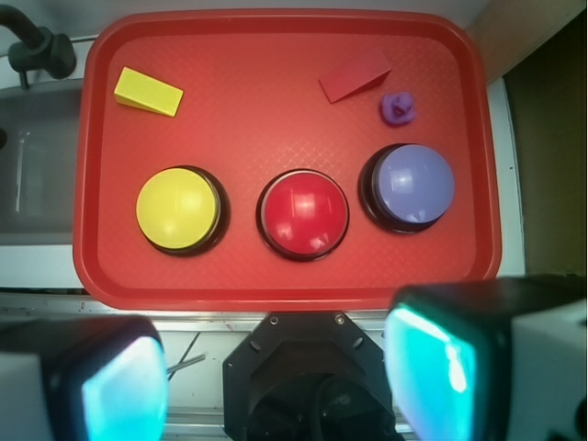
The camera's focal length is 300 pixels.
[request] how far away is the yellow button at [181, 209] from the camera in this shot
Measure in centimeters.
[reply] 27.0
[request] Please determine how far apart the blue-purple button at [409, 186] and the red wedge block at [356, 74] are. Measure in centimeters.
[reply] 12.8
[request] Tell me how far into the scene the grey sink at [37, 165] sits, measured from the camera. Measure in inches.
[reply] 12.4
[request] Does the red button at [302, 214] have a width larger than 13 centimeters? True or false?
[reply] False
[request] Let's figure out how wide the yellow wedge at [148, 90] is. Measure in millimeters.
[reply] 34
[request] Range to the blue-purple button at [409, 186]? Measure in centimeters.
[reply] 27.1
